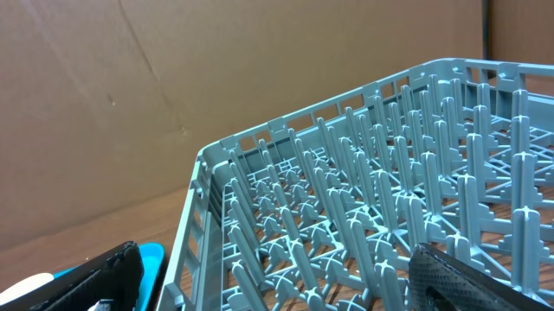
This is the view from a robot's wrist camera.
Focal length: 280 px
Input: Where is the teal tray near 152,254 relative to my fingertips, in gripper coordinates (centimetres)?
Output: The gripper should go 19.0 cm to the left, 24.8 cm down and 25.5 cm forward.
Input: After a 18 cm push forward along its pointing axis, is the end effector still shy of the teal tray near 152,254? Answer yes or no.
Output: Yes.
